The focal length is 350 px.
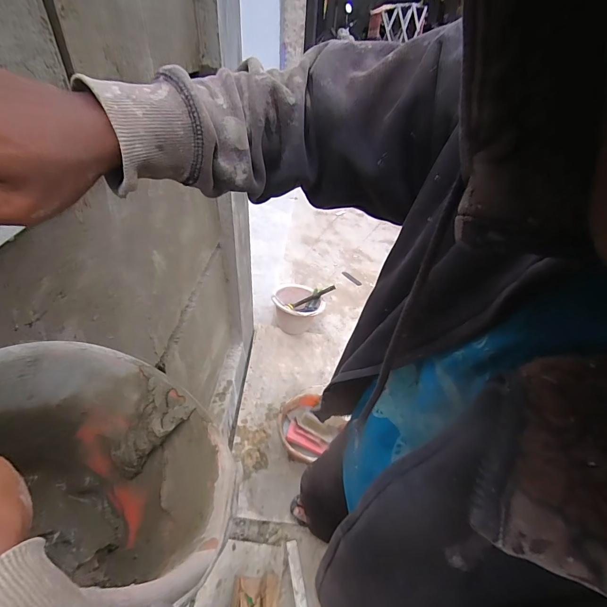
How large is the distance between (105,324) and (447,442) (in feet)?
1.609

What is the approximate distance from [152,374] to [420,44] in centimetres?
40.3

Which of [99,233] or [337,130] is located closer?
[337,130]

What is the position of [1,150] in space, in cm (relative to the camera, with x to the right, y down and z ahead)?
(-16.1, -8.2, 18.5)

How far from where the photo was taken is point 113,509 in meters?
0.384

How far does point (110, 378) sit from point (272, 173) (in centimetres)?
27.4

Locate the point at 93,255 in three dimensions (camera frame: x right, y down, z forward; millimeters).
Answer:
(-289, -67, 479)

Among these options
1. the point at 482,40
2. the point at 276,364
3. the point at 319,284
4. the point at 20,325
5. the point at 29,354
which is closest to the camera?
the point at 482,40

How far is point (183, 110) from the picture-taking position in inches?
9.54

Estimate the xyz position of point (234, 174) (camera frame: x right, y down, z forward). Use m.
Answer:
(-0.058, -0.108, 0.294)

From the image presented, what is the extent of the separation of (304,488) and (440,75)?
86.0 centimetres

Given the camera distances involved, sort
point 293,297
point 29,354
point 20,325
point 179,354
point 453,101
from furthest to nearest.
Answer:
point 293,297
point 179,354
point 20,325
point 29,354
point 453,101

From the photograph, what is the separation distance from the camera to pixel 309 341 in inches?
61.87

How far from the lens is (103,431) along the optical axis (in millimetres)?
389

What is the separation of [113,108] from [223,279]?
91.5 centimetres

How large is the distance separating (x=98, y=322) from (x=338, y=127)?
422mm

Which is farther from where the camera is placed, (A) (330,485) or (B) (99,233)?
(A) (330,485)

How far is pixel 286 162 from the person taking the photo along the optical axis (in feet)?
1.070

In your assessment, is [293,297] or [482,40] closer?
[482,40]

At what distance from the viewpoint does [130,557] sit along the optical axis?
1.178 ft

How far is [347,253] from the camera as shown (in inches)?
88.45

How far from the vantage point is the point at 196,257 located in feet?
2.897

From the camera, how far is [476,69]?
4.67 inches
